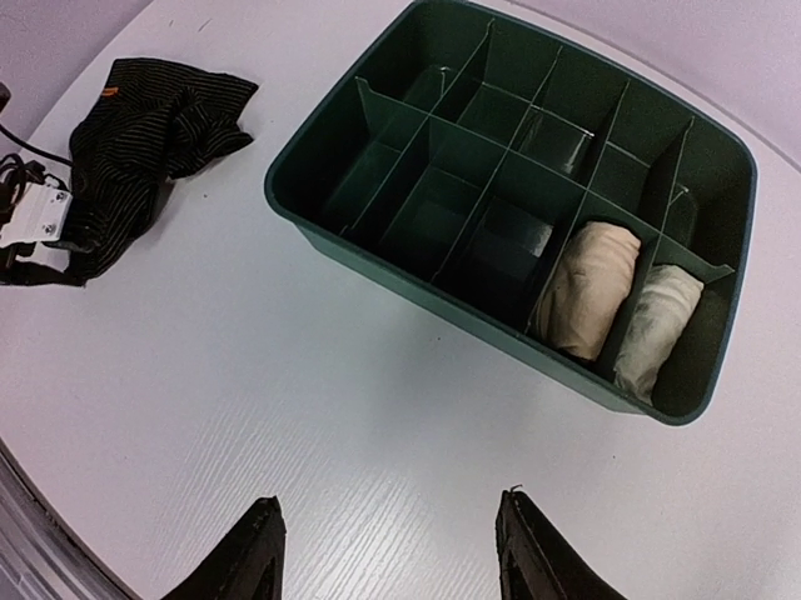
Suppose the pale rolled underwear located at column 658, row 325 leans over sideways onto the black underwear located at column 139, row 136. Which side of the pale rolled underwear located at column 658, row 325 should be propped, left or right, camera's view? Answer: left
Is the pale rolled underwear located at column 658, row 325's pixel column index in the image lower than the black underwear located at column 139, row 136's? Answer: no
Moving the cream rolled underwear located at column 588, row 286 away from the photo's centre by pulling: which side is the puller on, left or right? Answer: right
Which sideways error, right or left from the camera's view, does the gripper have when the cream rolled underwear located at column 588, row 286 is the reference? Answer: left
